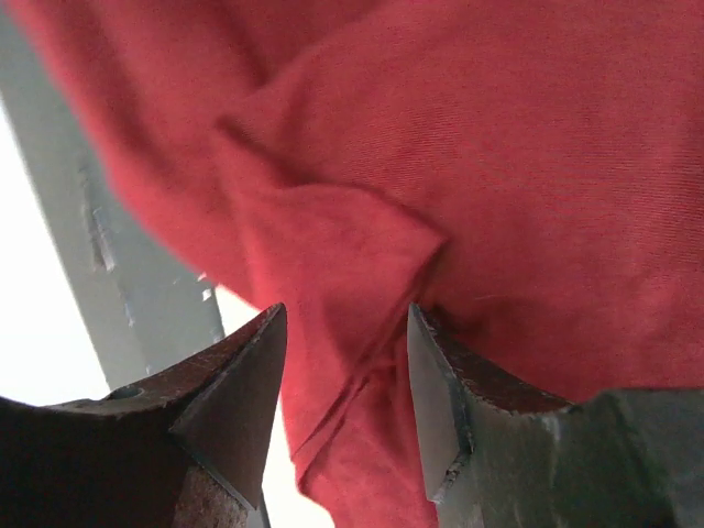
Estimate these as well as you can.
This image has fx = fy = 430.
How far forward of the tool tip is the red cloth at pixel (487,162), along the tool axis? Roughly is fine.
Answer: approx. 2 centimeters
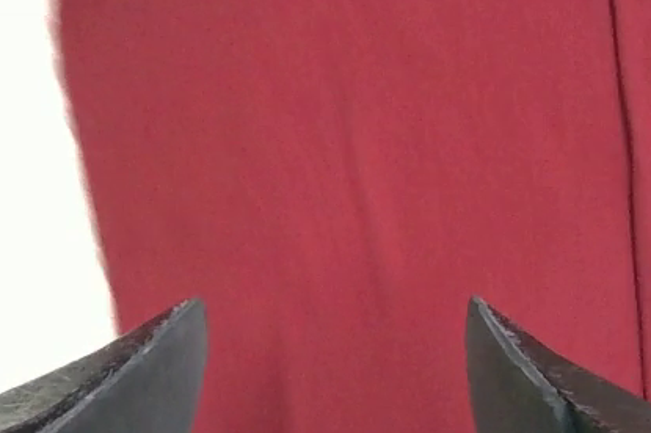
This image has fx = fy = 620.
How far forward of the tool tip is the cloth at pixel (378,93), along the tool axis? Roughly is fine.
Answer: approx. 16 centimeters
